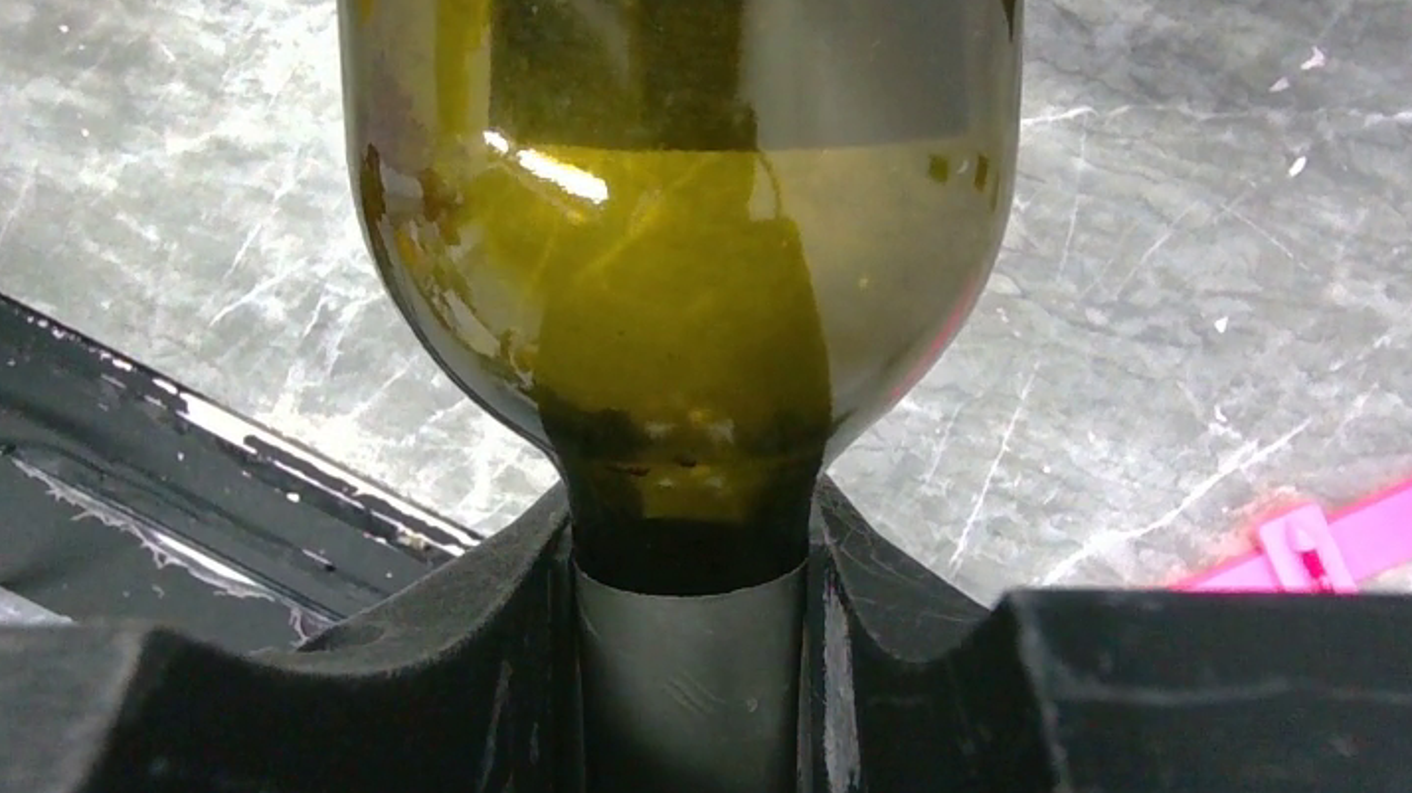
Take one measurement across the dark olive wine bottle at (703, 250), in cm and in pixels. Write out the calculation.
Actual size ≈ 6.4 cm
Opposite edges: (376, 255), (997, 247)
Size in pixels = √((997 − 376)² + (255 − 247)²) = 621 px
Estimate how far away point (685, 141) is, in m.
0.070
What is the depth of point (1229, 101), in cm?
33.1
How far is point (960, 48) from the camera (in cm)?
7.7
